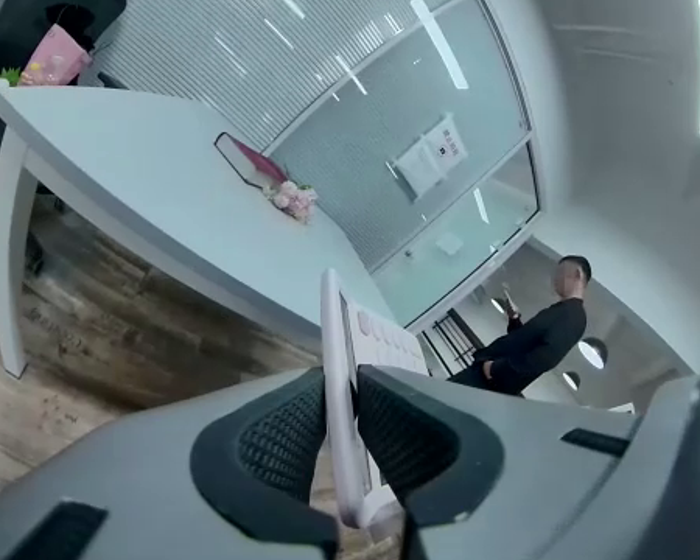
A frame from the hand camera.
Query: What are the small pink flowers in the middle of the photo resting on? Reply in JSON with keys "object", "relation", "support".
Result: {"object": "small pink flowers", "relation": "on", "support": "white table"}
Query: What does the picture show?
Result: A gripper holds a pale device with round buttons near a white table in an office with glass partitions, while a person in dark clothes stands in the background.
Query: How far into the scene is the spot at pixel (283, 154), counting from the camera?
Result: 1.114 metres
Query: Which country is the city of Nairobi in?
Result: Nairobi is in Kenya.
Query: Which is further off, the spot at pixel (478, 181) or the calculator near (343, 405)?
Result: the spot at pixel (478, 181)
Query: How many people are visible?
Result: There is one person visible.
Query: How far is the calculator near (343, 405) to the spot at pixel (478, 181)?
Result: 1.980 metres
Query: Looking at this photo, would you say the spot at pixel (321, 153) is nearer to the camera than the spot at pixel (217, 106)? Return a boolean.
Result: false
